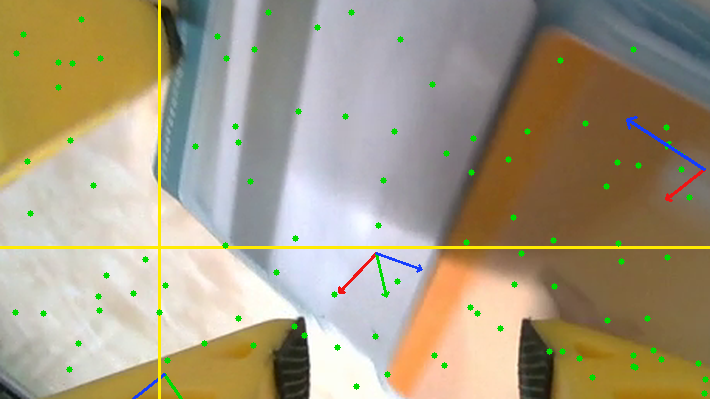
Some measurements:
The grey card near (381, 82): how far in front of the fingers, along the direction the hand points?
3.0cm
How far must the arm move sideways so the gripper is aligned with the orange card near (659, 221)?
3.6cm to the right
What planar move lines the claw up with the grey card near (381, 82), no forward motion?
0.6cm to the left, 3.2cm up
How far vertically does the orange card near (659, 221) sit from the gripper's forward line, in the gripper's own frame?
2.0cm up
